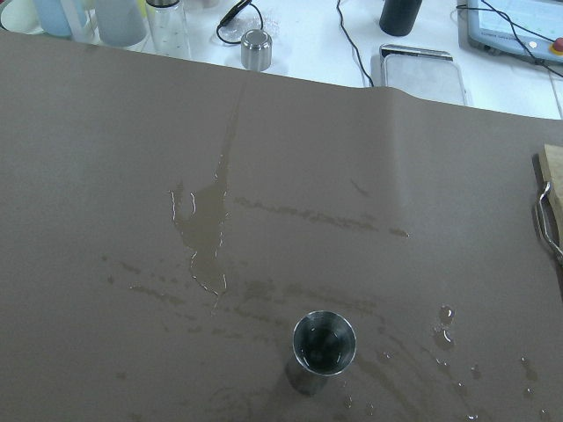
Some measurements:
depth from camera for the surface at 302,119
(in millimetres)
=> approx. 578 millimetres
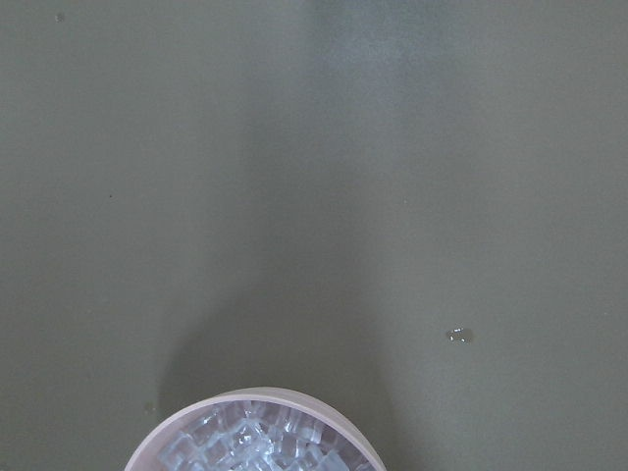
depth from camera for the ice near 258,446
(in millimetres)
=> approx. 328 millimetres
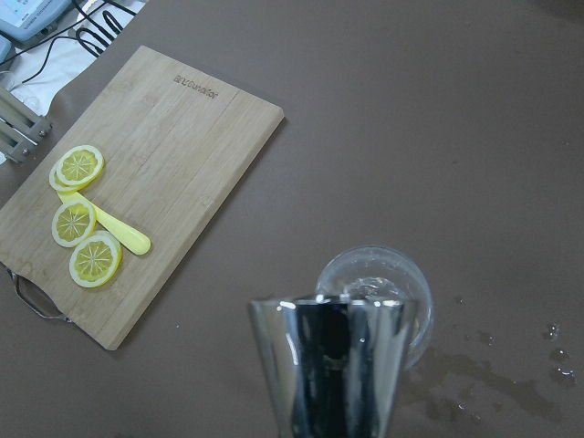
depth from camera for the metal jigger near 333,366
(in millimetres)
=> approx. 128 millimetres
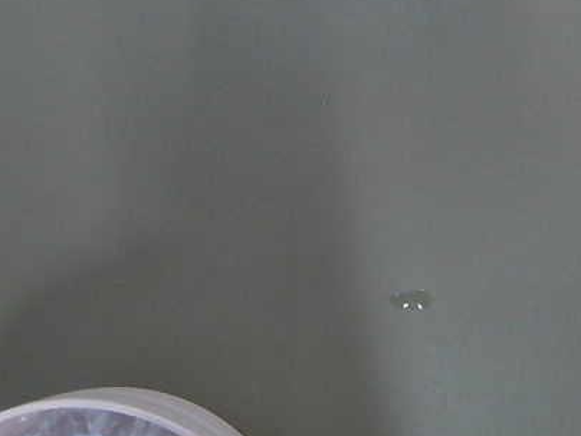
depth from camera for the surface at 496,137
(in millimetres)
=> approx. 347 millimetres
